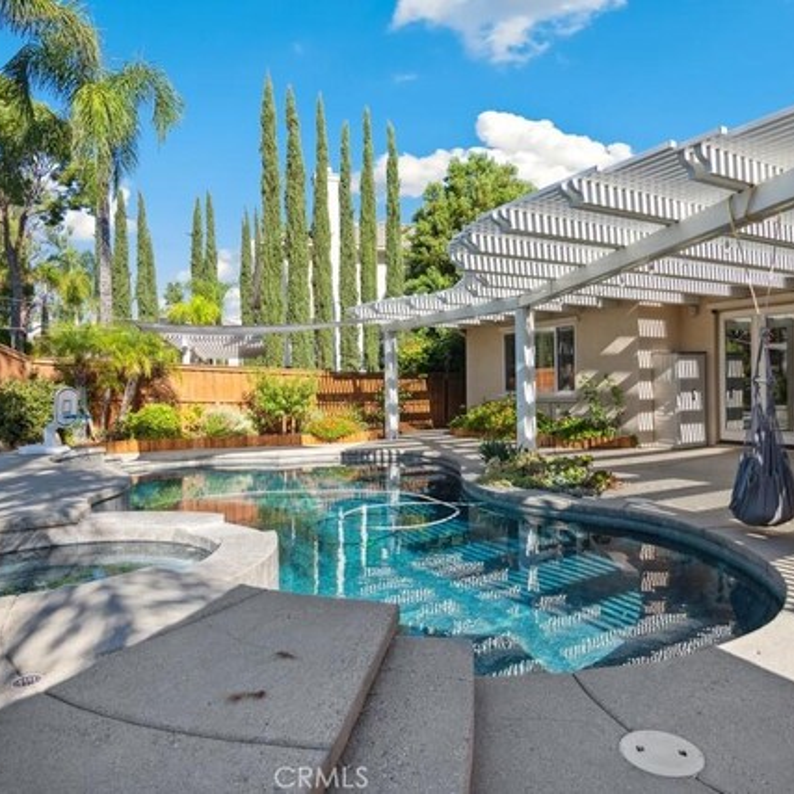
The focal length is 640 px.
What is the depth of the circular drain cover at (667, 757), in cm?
238.9
